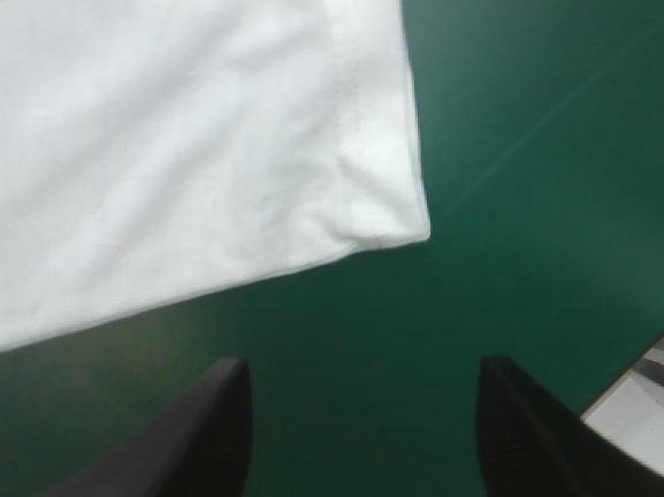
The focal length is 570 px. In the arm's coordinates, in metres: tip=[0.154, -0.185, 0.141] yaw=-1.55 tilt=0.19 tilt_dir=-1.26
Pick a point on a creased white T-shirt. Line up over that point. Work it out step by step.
Creased white T-shirt: pixel (198, 146)
Going straight down, the gripper lands at: (334, 295)
Offset right in the picture ~ -0.035 m
Offset up in the picture ~ 0.047 m
Picture right, in the arm's axes = (cos(yaw), sin(yaw)) = (cos(-1.55), sin(-1.55)) = (0.021, -1.000)
Picture up, in the arm's axes = (-sin(yaw), cos(yaw)) = (1.000, 0.021)
Move = offset right * picture right + offset up * picture up = -0.035 * (0.021, -1.000) + 0.047 * (1.000, 0.021) = (0.046, 0.036) m
Target = tip + move = (0.154, -0.185) + (0.046, 0.036) = (0.200, -0.149) m
Distance to move = sqrt(0.046**2 + 0.036**2) = 0.058 m
Lined up before moving (within 0.02 m)? 0.058 >= 0.02, so no
